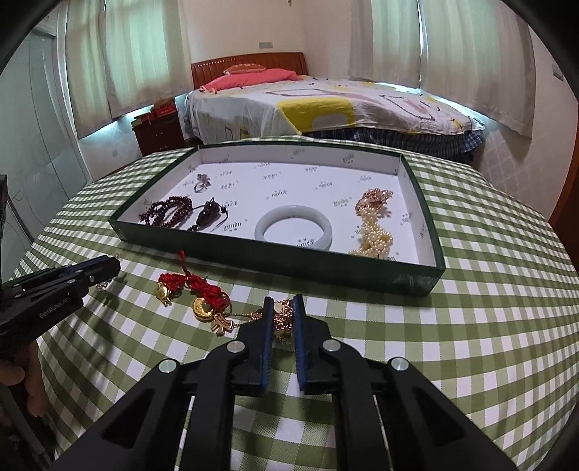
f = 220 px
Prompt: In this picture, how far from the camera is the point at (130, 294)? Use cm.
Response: 16.8cm

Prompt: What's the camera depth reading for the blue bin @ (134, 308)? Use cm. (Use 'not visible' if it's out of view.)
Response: not visible

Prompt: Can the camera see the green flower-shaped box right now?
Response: no

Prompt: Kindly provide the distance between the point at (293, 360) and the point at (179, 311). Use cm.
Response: 9.4cm

